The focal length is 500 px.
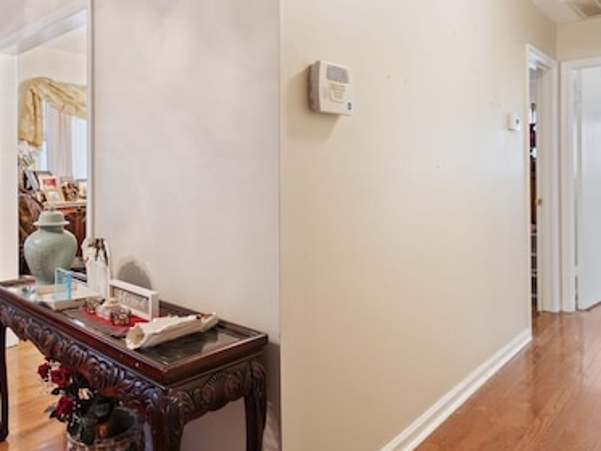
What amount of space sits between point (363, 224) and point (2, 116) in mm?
2618

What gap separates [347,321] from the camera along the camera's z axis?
1992mm

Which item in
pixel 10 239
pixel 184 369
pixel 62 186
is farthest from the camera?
pixel 62 186

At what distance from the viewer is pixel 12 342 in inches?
130

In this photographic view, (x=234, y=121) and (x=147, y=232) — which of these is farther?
(x=147, y=232)

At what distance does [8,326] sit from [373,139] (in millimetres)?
1782

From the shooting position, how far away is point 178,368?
1.39m

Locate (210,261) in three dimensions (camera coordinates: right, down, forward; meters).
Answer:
(-0.34, 0.13, 1.85)

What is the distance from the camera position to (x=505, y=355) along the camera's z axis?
3457 millimetres

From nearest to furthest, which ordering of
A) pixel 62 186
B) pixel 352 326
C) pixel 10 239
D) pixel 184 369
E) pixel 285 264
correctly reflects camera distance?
pixel 184 369 < pixel 285 264 < pixel 352 326 < pixel 10 239 < pixel 62 186

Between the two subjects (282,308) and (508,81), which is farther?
(508,81)

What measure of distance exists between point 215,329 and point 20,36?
7.67ft

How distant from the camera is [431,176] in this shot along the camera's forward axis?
2.55m

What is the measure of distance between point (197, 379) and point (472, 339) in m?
2.01

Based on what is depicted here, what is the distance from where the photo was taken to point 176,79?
188 centimetres

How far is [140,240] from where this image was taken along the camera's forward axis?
2101 millimetres

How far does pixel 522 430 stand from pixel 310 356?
1365mm

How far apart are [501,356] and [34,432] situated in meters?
2.72

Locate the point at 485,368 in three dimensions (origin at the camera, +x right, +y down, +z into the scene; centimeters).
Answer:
(103, 80, 319)

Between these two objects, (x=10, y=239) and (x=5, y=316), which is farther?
(x=10, y=239)

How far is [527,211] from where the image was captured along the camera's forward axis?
3.77 metres

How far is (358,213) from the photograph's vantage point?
6.65 ft

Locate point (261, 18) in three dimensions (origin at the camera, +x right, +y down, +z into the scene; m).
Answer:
(-0.13, -0.69, 1.60)
